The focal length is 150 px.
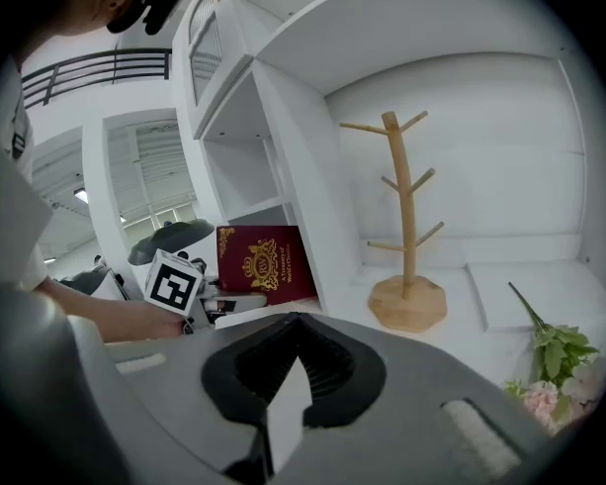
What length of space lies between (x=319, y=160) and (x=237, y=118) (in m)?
0.240

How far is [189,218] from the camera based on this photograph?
5459 millimetres

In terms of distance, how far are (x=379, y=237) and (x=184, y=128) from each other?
1.657m

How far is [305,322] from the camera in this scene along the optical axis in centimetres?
9.4

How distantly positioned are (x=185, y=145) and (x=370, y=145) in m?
1.531

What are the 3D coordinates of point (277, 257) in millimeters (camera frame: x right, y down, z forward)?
(-48, 28, 274)

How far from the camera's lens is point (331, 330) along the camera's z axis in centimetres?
8.0

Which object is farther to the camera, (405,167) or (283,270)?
(283,270)

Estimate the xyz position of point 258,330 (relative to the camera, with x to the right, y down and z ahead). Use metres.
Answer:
(-0.026, 0.052, 0.080)

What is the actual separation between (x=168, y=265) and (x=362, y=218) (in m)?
0.429

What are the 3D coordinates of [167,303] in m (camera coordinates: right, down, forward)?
(-0.175, 0.079, 0.145)

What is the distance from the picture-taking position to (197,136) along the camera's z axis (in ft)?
1.000

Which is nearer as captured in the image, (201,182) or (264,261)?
(264,261)

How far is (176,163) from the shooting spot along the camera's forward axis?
2.404m

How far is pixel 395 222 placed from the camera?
1.142 feet

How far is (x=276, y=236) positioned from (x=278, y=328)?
201 millimetres

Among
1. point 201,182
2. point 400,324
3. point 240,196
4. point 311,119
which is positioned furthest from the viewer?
point 201,182

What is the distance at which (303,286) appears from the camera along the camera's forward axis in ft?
0.985

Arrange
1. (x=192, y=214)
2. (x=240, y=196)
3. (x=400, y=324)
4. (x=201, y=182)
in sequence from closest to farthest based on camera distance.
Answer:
(x=400, y=324), (x=240, y=196), (x=201, y=182), (x=192, y=214)

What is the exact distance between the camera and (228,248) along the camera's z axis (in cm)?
23.8

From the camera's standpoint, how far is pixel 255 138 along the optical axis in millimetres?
425

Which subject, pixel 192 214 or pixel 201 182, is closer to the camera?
pixel 201 182

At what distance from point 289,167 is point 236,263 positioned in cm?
17.8
